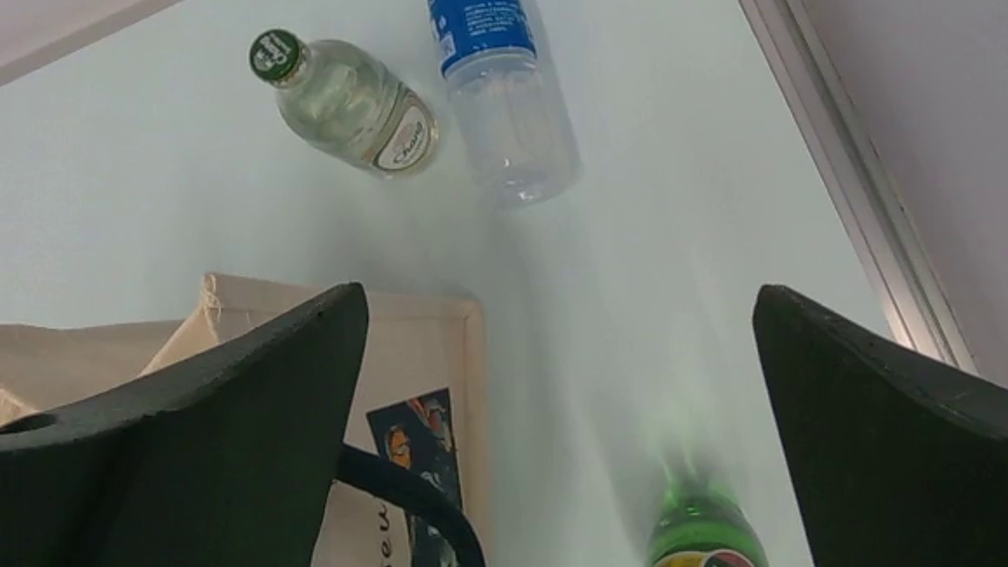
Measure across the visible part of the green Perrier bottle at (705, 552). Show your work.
Actual span ~ 5.8 cm
Opposite edges: (647, 552), (763, 552)
Apparent span = 763 - 647 = 116 px
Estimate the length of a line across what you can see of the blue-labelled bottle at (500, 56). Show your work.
Actual span ~ 6.3 cm
Opposite edges: (444, 77), (534, 44)
Apparent span = sqrt((534 - 444)**2 + (77 - 44)**2) = 96 px
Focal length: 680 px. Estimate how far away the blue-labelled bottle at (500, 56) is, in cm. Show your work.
Depth = focal length * actual span / apparent span = 680 * 6.3 / 96 = 44.6 cm
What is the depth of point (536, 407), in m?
0.450
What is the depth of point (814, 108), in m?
0.468
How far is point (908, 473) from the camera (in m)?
0.085
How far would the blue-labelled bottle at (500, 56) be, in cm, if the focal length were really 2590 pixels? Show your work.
Depth = focal length * actual span / apparent span = 2590 * 6.3 / 96 = 170.0 cm
